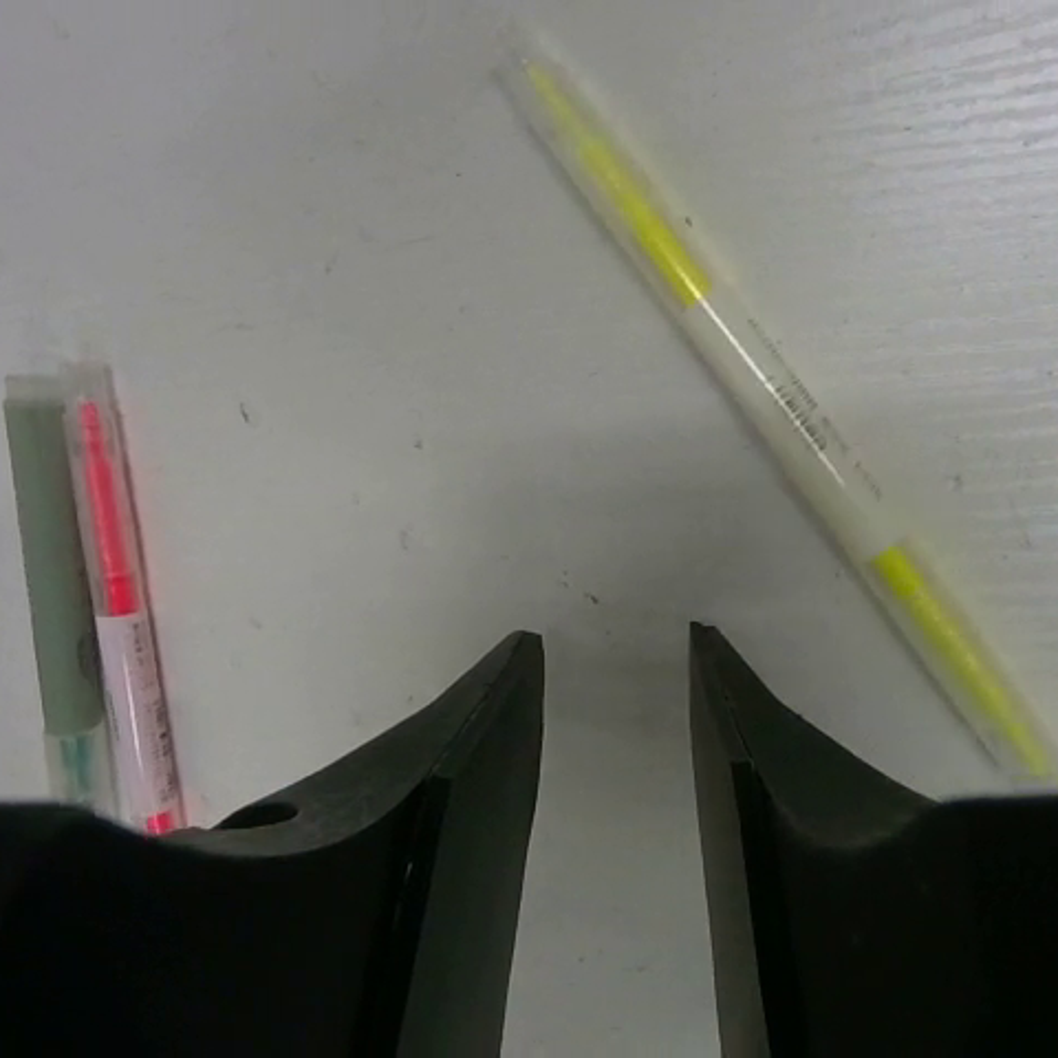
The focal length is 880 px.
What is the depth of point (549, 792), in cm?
17.3
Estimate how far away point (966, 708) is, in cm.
14.5
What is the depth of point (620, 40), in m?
0.136
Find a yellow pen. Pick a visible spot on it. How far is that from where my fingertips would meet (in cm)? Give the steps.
Where the fingertips would meet: pixel (615, 648), depth ≈ 14.9 cm
Yellow pen: pixel (732, 342), depth ≈ 14.2 cm
Forward = object depth − fingertip depth = 14.2 − 14.9 = -0.7 cm
Right of the fingertips ≈ 1.9 cm
Down from the fingertips ≈ -5.1 cm
Total distance = √(forward² + right² + down²) = √((-0.7)² + 1.9² + (-5.1)²) = 5.5 cm
